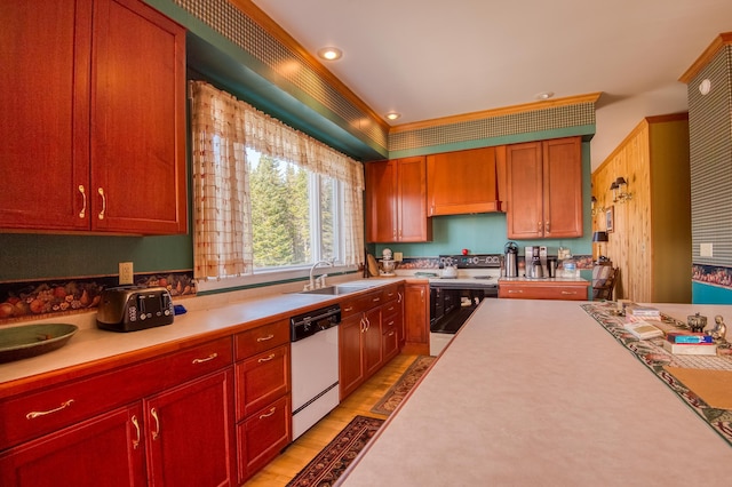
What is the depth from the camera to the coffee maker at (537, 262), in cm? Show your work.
Opposite edges: (535, 245), (535, 278)
True span across the view ≈ 36.2 cm
Span in pixels = 278 − 245 = 33 px
Focal length ≈ 360 px
Distance from the camera = focal length × true span ÷ span in pixels = 360 × 36.2 ÷ 33 = 394.9 cm
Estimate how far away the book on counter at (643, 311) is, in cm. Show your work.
Opposite edges: (626, 312), (660, 313)
True span across the view ≈ 14.5 cm
Span in pixels = √((660 − 626)² + (313 − 312)²) = 34 px
Distance from the camera = focal length × true span ÷ span in pixels = 360 × 14.5 ÷ 34 = 153.5 cm
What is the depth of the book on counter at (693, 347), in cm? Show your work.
Opposite edges: (663, 346), (716, 350)
True span across the view ≈ 16.2 cm
Span in pixels = √((716 − 663)² + (350 − 346)²) = 53 px
Distance from the camera = focal length × true span ÷ span in pixels = 360 × 16.2 ÷ 53 = 110.0 cm
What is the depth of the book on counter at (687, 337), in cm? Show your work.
Opposite edges: (666, 337), (713, 339)
True span across the view ≈ 14.5 cm
Span in pixels = √((713 − 666)² + (339 − 337)²) = 47 px
Distance from the camera = focal length × true span ÷ span in pixels = 360 × 14.5 ÷ 47 = 111.1 cm
